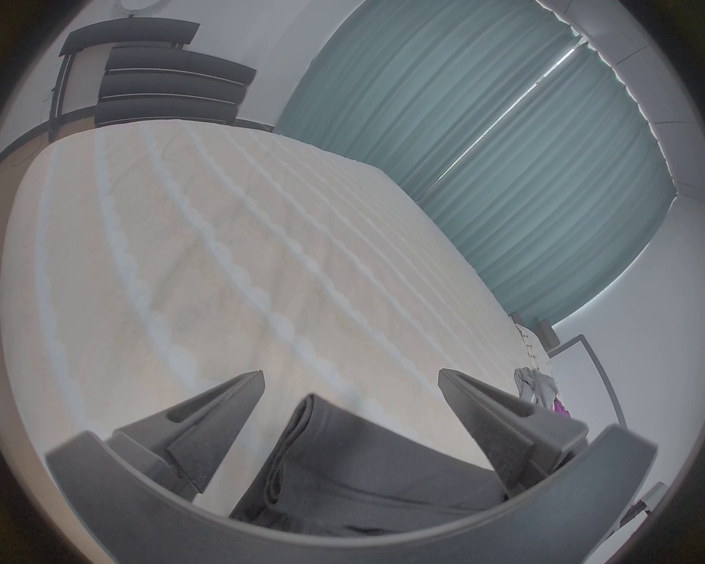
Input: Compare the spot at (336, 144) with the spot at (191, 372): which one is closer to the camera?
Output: The spot at (191, 372)
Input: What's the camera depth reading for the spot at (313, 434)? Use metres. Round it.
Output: Roughly 0.11m
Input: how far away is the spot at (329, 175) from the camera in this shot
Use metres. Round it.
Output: Roughly 0.46m
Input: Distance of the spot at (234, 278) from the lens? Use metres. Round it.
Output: Roughly 0.15m
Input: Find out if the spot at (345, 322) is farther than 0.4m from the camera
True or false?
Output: False
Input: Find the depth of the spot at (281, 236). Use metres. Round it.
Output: Roughly 0.22m
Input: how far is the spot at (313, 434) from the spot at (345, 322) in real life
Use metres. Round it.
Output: Roughly 0.11m
